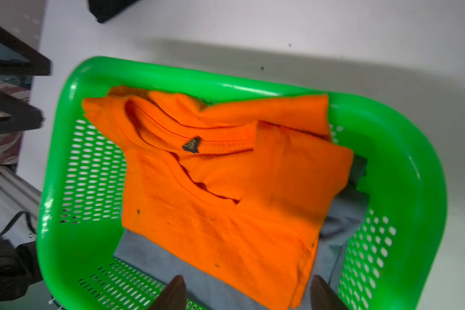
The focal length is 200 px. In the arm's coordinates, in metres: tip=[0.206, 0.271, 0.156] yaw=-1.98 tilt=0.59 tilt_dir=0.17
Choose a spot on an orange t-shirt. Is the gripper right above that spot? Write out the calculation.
Orange t-shirt: pixel (231, 204)
Where the gripper would land: (281, 235)
Error right in the picture ≈ -0.045 m
Error up in the picture ≈ 0.024 m
Picture right, in the arm's axes = (cos(yaw), sin(yaw)) = (cos(-1.98), sin(-1.98)) = (-0.398, -0.917)
Picture up, in the arm's axes = (-sin(yaw), cos(yaw)) = (0.917, -0.398)
Move = error right × picture right + error up × picture up = -0.045 × (-0.398, -0.917) + 0.024 × (0.917, -0.398) = (0.040, 0.032) m
Goal = tip + move = (0.206, 0.271) + (0.040, 0.032) = (0.246, 0.303) m
Distance to move = √(0.040² + 0.032²) = 0.051 m
Lined up (within 0.02 m)? 0.051 ≥ 0.02, so no
